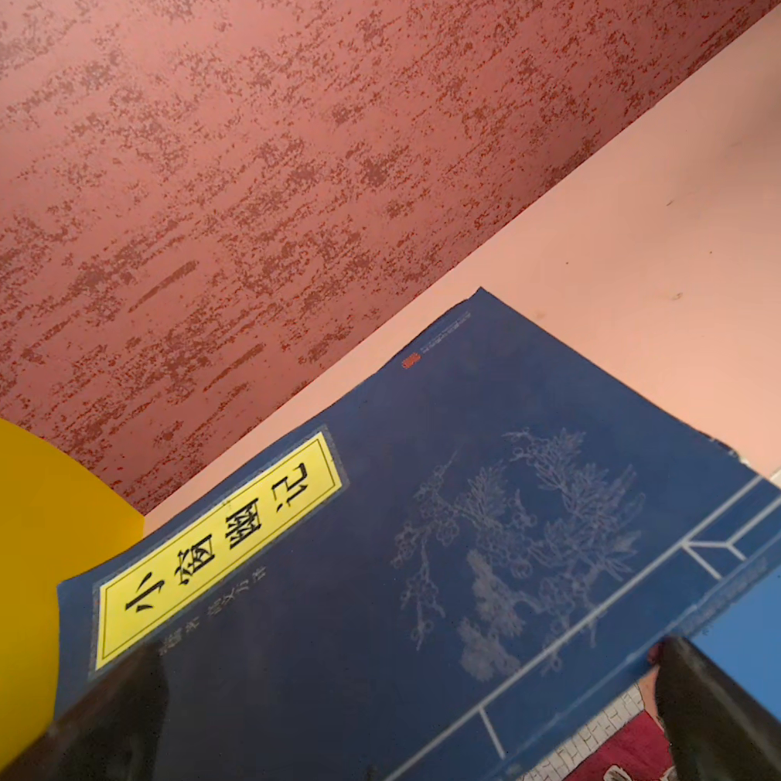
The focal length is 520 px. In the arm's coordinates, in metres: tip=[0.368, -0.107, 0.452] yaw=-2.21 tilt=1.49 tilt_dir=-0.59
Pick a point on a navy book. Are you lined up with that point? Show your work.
Navy book: pixel (429, 580)
Spot straight below the gripper: (448, 716)
Error right in the image ≈ -0.001 m
Error up in the image ≈ 0.028 m
Image right, in the arm's axes = (cos(yaw), sin(yaw)) = (cos(-2.21), sin(-2.21)) = (-0.597, -0.803)
Image up, in the arm's axes = (-sin(yaw), cos(yaw)) = (0.803, -0.597)
Move = error right × image right + error up × image up = -0.001 × (-0.597, -0.803) + 0.028 × (0.803, -0.597) = (0.023, -0.016) m
New position = tip + move = (0.368, -0.107) + (0.023, -0.016) = (0.391, -0.123) m
Length of the move = √(0.023² + (-0.016)²) = 0.028 m
Lined up (within 0.02 m)? 0.028 ≥ 0.02, so no
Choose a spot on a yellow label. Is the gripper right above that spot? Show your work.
Yellow label: pixel (197, 557)
Spot straight below the gripper: (448, 716)
Error right in the image ≈ -0.083 m
Error up in the image ≈ 0.065 m
Image right, in the arm's axes = (cos(yaw), sin(yaw)) = (cos(-2.21), sin(-2.21)) = (-0.597, -0.803)
Image up, in the arm's axes = (-sin(yaw), cos(yaw)) = (0.803, -0.597)
Move = error right × image right + error up × image up = -0.083 × (-0.597, -0.803) + 0.065 × (0.803, -0.597) = (0.102, 0.028) m
New position = tip + move = (0.368, -0.107) + (0.102, 0.028) = (0.470, -0.079) m
Length of the move = √(0.102² + 0.028²) = 0.106 m
Lined up (within 0.02 m)? 0.106 ≥ 0.02, so no
